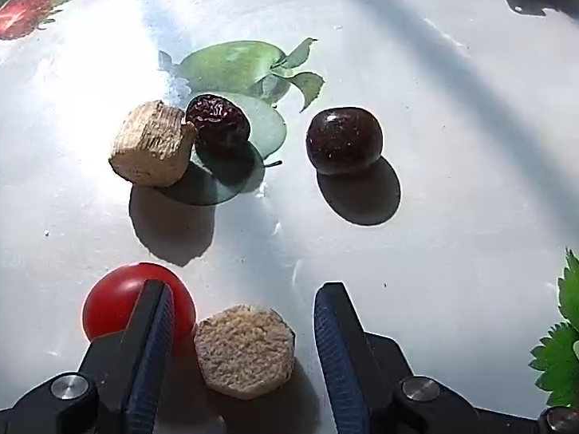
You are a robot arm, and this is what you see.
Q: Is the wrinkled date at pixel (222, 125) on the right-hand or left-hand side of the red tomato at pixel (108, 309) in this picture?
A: Right
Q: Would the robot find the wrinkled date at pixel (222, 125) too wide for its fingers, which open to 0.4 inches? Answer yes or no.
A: Yes
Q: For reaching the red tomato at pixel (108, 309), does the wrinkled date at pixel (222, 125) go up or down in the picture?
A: Down
